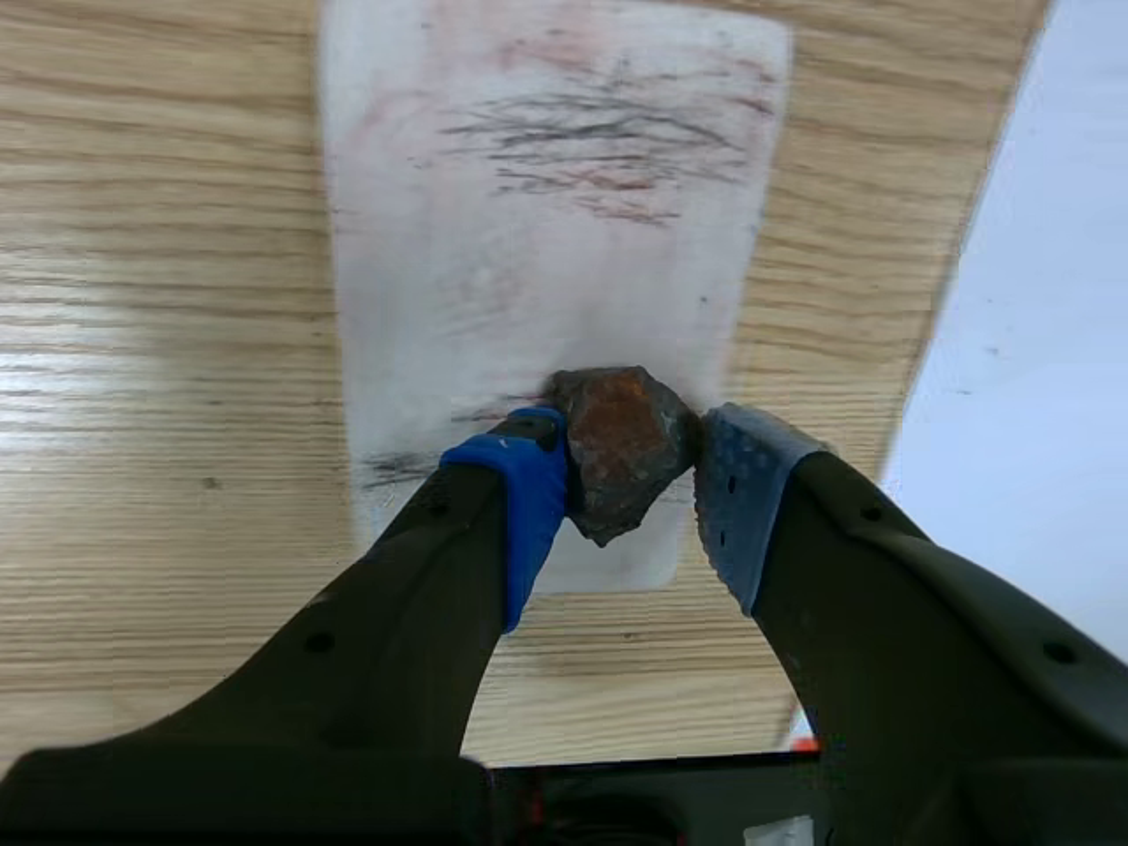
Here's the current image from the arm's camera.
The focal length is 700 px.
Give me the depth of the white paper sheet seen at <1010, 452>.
14.9cm
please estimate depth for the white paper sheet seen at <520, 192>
10.4cm
